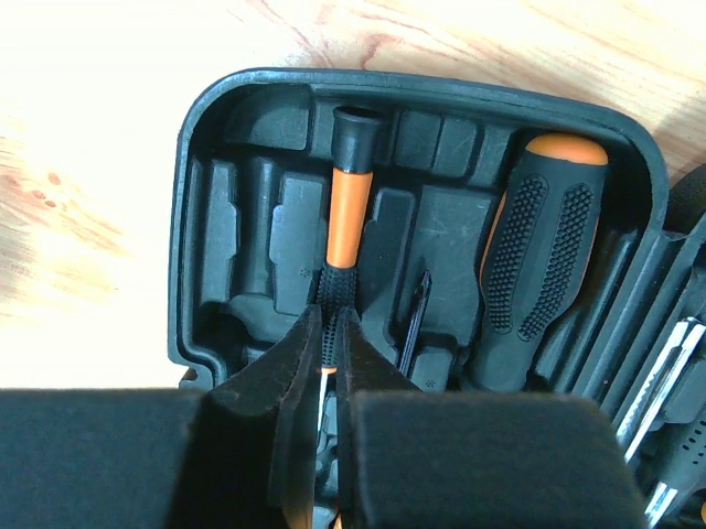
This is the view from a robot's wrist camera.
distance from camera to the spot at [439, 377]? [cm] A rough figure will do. 16
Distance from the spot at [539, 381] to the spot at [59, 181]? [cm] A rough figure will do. 20
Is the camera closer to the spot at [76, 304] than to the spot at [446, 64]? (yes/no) No.
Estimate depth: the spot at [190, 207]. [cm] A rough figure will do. 13
